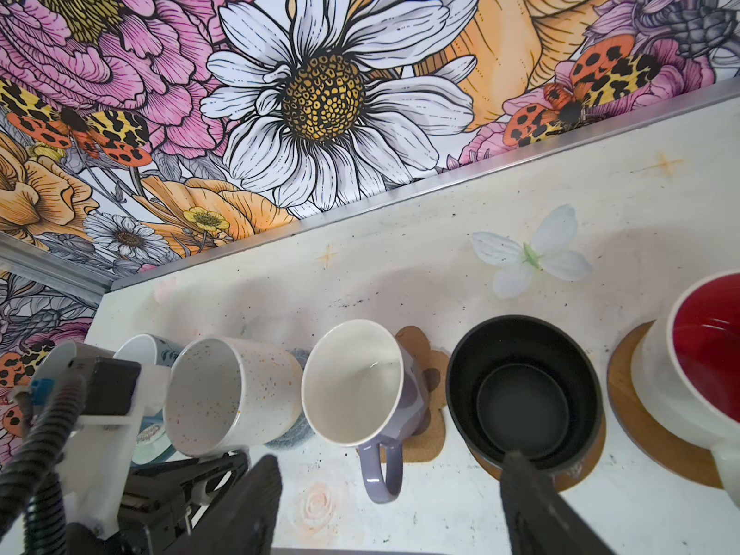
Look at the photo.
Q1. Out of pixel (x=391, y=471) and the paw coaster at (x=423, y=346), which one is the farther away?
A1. The paw coaster at (x=423, y=346), I'd say.

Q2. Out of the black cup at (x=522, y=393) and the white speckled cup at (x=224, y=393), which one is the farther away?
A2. The white speckled cup, I'd say.

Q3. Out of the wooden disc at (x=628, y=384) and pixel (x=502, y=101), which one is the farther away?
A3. Pixel (x=502, y=101), I'd say.

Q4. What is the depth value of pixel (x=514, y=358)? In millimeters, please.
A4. That's 244 mm.

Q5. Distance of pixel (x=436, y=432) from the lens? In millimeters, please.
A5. It's roughly 269 mm from the lens.

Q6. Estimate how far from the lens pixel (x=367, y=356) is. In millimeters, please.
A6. Close to 298 mm.

